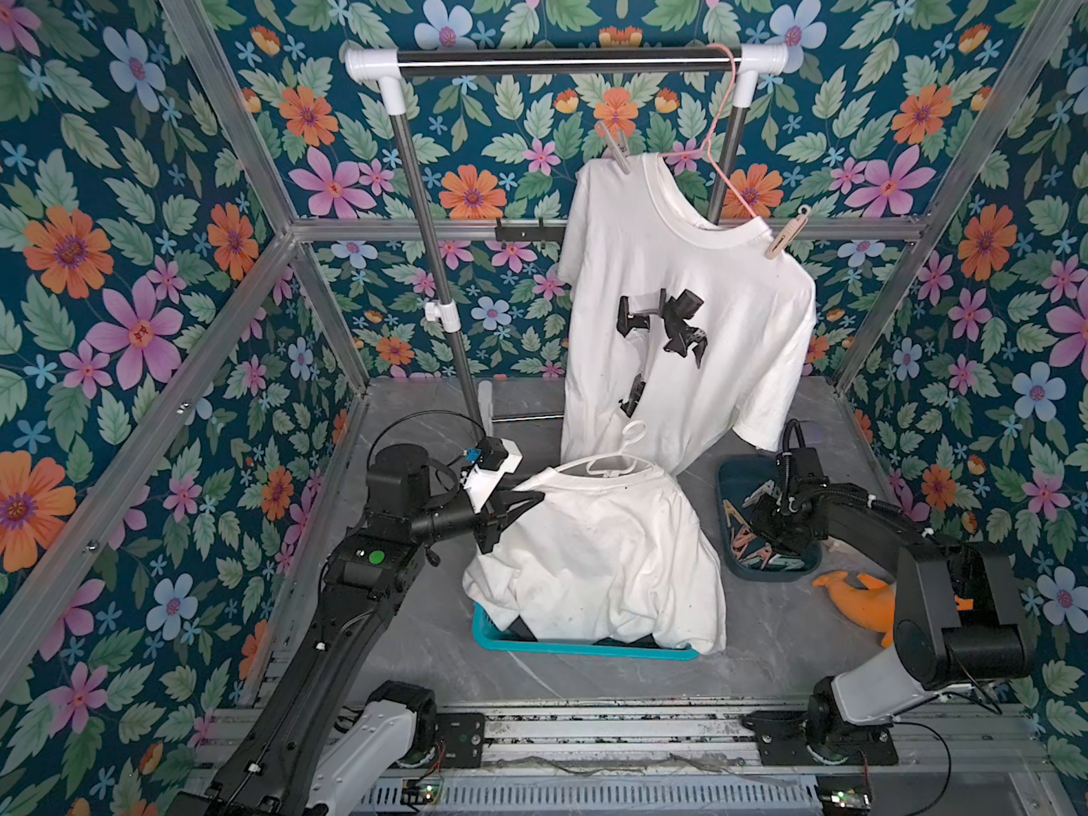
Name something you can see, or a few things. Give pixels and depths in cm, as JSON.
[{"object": "white printed t-shirt", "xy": [686, 325], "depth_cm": 76.8}, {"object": "beige right clothespin", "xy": [792, 233], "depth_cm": 59.1}, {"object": "plain white t-shirt", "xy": [611, 547], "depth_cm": 75.5}, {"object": "teal laundry basket", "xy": [516, 640], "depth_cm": 80.7}, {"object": "aluminium base rail", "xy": [611, 757], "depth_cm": 74.1}, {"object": "white steel clothes rack", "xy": [392, 68], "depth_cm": 52.6}]
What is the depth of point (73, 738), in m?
0.567
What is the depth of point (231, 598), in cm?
82.6
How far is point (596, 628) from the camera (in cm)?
81.4
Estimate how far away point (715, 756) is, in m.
0.741
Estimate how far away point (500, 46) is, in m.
0.732
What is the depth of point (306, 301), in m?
1.043
